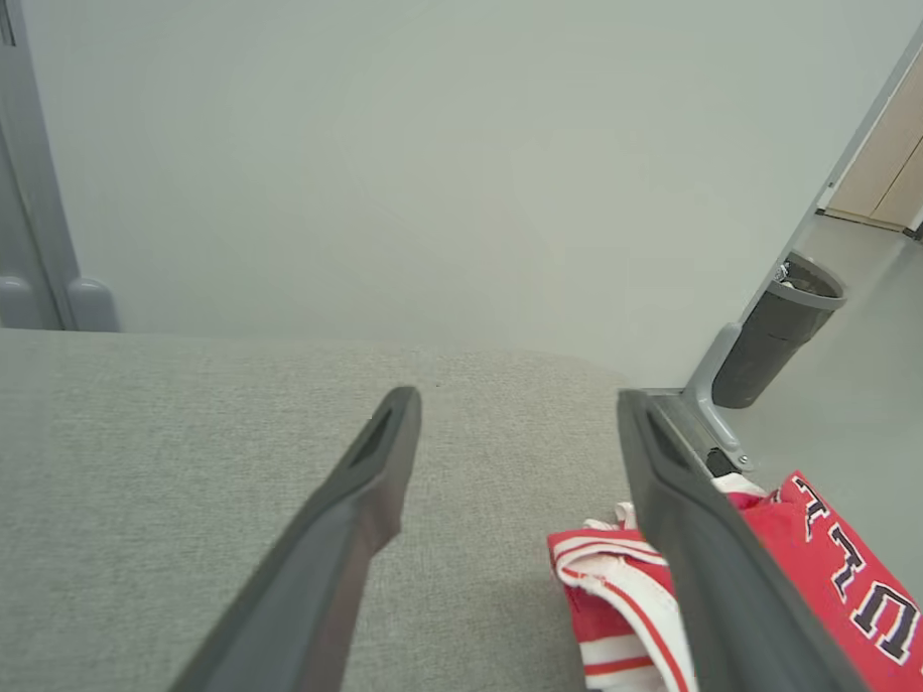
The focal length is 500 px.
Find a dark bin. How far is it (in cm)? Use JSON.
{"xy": [794, 310], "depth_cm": 94.2}
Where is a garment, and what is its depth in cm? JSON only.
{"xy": [610, 570], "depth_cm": 18.6}
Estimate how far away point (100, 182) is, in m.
0.48
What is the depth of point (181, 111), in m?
0.46
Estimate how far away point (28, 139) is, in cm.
44.1
